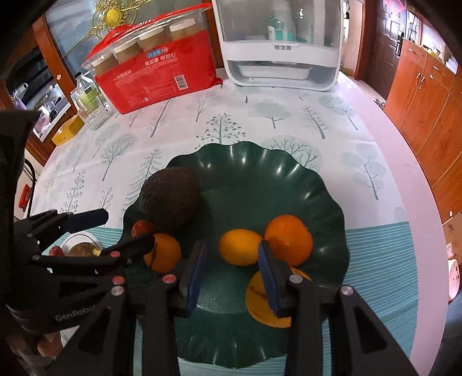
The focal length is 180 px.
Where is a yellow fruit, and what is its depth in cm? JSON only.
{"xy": [238, 247], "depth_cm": 14.3}
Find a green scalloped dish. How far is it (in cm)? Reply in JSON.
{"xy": [249, 184], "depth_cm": 20.0}
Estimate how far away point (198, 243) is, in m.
0.11
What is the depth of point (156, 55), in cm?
25.0
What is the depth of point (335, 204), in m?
0.15
